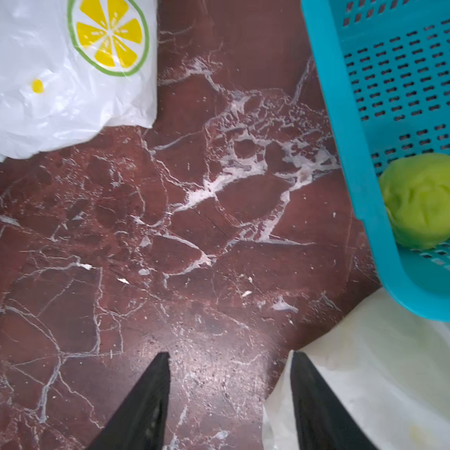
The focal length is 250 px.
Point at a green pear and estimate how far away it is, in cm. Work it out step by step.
Position in the image: (428, 205)
Edges: (417, 155), (445, 240)
Apparent size = √((445 - 417)² + (240 - 155)²) = 89 px
Real size ≈ 6.2 cm
Distance from the camera = focal length × real size / apparent size = 250 × 6.2 / 89 = 17.4 cm
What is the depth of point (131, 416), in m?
0.065
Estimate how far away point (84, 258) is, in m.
0.304
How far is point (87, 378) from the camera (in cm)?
29.5
